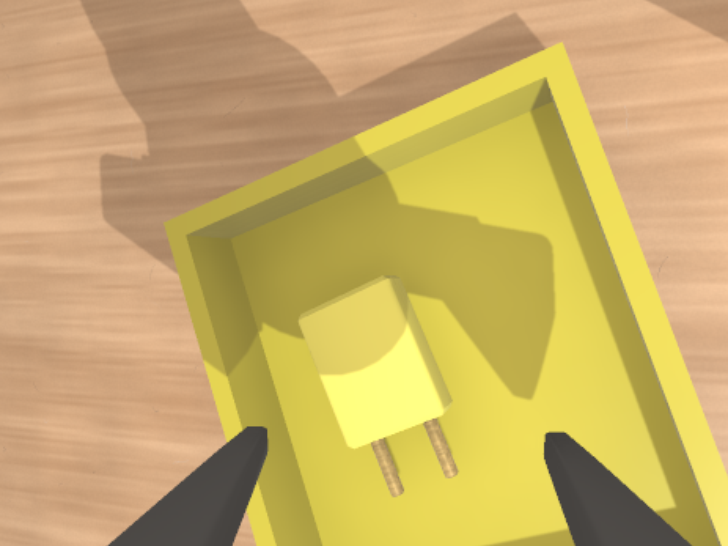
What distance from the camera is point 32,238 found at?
25.9 centimetres

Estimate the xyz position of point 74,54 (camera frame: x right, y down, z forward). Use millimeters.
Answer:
(-117, -89, 250)

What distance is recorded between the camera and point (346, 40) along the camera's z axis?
0.676 feet

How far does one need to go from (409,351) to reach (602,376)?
57 millimetres

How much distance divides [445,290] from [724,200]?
0.274 feet

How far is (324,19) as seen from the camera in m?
0.209

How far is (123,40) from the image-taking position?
241mm

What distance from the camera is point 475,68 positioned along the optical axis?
0.622 ft

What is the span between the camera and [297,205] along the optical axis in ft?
0.668

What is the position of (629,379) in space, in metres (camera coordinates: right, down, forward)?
(0.077, 0.031, 0.170)

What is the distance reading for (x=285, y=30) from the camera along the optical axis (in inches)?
8.45

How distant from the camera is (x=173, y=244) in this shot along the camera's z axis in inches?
7.82
